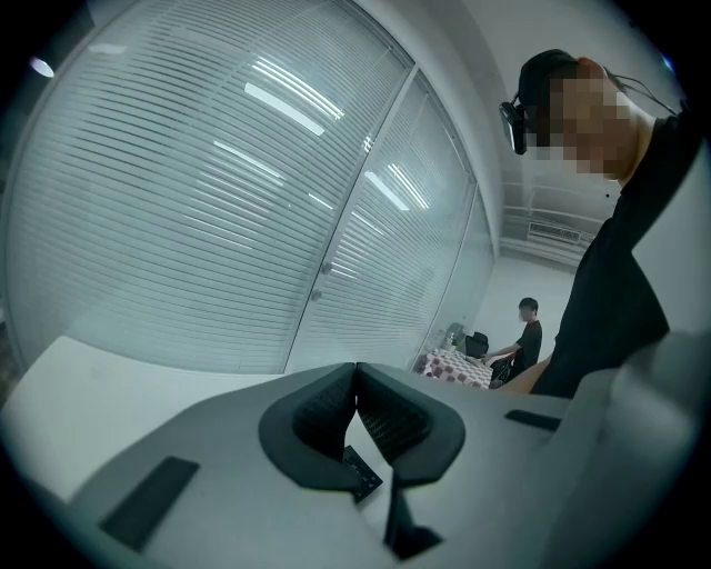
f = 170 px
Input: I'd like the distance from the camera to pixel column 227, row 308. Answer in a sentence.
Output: Pixel column 227, row 308 has a depth from the camera of 16.6 inches.
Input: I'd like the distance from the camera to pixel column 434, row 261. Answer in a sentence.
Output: Pixel column 434, row 261 has a depth from the camera of 45.0 inches.
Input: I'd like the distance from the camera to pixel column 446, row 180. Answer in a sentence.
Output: Pixel column 446, row 180 has a depth from the camera of 38.6 inches.
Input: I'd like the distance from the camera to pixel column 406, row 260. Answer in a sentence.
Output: Pixel column 406, row 260 has a depth from the camera of 35.8 inches.
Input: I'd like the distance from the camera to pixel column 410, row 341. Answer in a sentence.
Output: Pixel column 410, row 341 has a depth from the camera of 50.2 inches.
